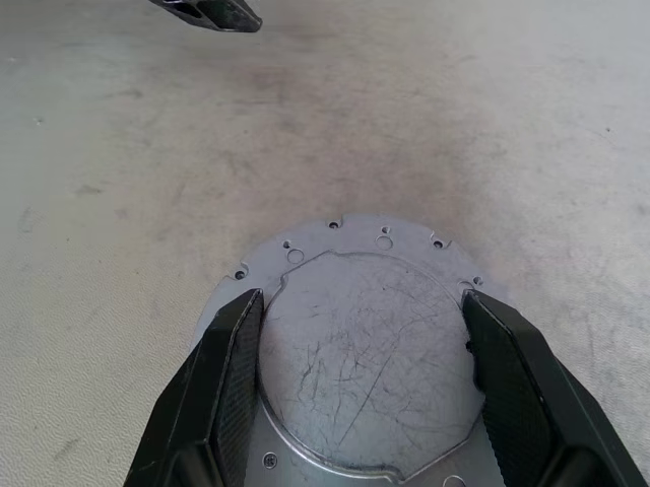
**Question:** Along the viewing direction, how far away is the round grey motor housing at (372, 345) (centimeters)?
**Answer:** Approximately 9.6 cm.

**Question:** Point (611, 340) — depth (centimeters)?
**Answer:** Approximately 12.0 cm.

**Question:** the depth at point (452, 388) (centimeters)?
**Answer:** Approximately 9.0 cm.

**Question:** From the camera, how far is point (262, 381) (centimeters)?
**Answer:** Approximately 9.2 cm.

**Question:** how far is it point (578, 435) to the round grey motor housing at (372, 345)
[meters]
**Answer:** Approximately 0.044 m.

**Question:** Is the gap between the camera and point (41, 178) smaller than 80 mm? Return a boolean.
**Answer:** False

